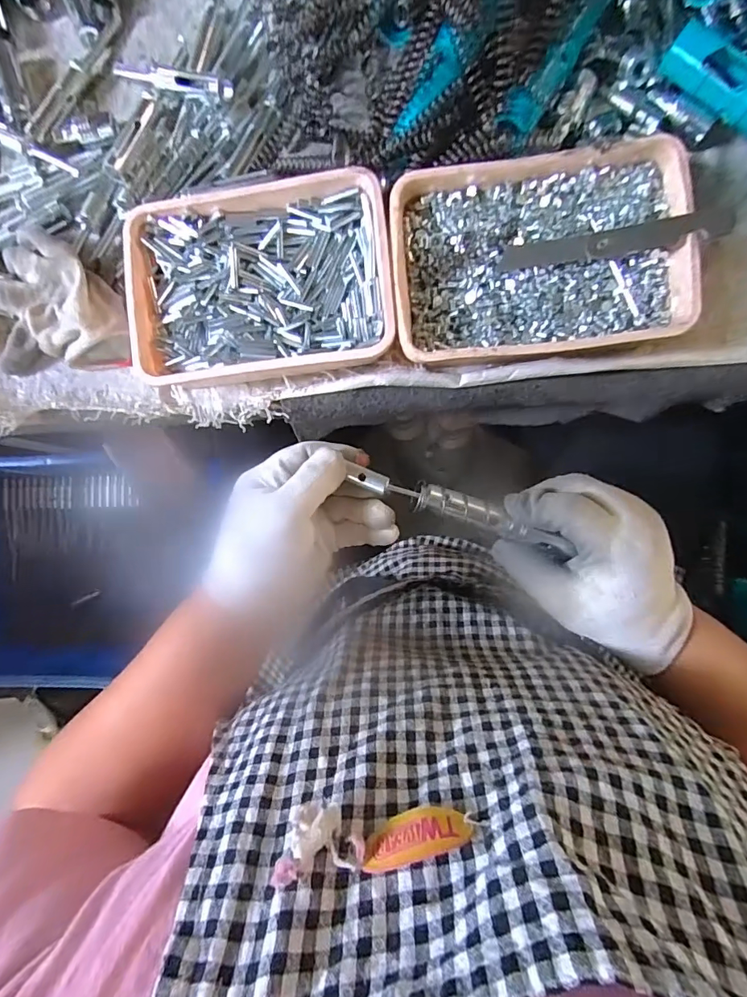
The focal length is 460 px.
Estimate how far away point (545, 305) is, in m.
0.311
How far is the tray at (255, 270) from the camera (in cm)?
35.4
